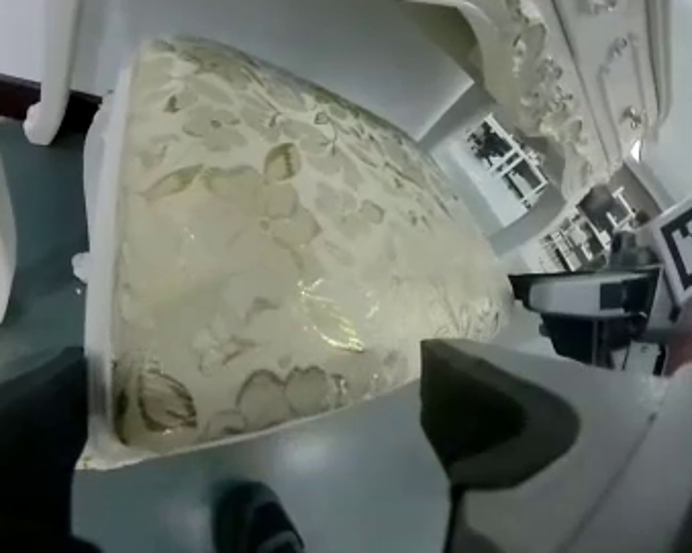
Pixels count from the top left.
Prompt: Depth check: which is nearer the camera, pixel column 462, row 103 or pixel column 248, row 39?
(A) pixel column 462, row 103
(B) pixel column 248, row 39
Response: (B)

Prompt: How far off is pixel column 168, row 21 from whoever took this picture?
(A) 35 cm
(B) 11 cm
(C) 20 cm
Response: (A)

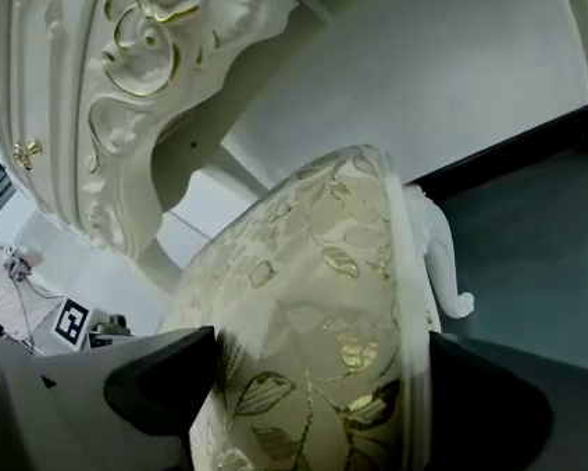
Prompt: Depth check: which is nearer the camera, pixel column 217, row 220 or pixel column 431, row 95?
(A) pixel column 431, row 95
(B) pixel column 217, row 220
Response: (A)

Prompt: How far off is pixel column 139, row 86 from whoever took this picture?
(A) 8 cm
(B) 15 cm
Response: (A)

